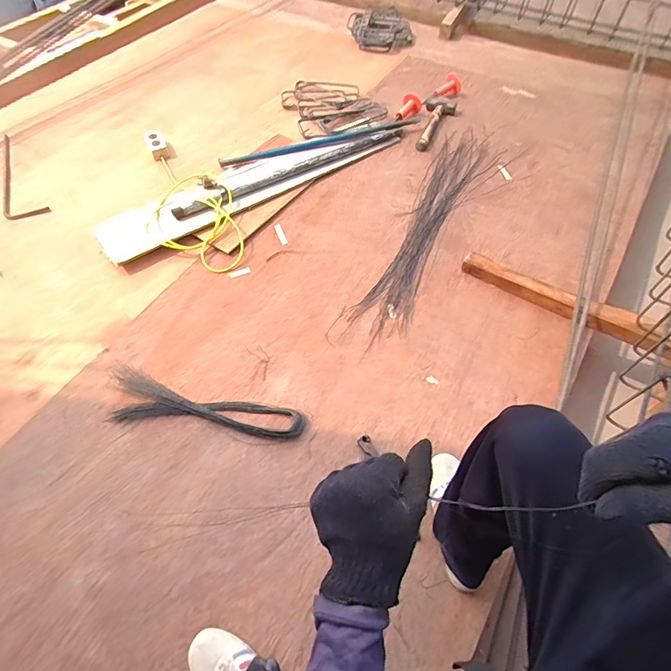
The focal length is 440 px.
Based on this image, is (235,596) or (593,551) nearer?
(593,551)

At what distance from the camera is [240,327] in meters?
1.150

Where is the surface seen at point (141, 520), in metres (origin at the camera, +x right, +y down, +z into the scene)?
(-0.385, 0.366, 0.869)

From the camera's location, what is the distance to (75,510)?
34.91 inches

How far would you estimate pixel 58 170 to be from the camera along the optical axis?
155.9 centimetres

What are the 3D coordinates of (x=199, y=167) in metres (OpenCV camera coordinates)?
(-0.476, -0.588, 1.532)

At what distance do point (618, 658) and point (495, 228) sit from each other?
1.168 meters

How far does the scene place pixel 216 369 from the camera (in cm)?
106.2

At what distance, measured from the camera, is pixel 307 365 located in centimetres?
107.1

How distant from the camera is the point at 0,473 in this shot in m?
0.929

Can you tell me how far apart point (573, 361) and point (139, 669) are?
3.572 feet

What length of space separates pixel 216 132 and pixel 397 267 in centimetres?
99.6

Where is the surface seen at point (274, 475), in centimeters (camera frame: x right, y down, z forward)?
(-12.8, 29.7, 92.8)

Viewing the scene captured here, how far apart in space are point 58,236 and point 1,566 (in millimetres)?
919

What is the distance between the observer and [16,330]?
1120 millimetres

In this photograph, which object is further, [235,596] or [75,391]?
[75,391]

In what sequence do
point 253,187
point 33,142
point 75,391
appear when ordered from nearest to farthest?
1. point 75,391
2. point 253,187
3. point 33,142

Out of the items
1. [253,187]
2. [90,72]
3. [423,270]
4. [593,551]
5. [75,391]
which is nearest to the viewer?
[593,551]

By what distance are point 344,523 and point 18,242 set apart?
1432 mm

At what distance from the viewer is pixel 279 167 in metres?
1.473

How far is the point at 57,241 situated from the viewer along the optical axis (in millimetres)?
1317

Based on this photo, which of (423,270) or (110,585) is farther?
(423,270)

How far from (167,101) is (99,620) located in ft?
6.100
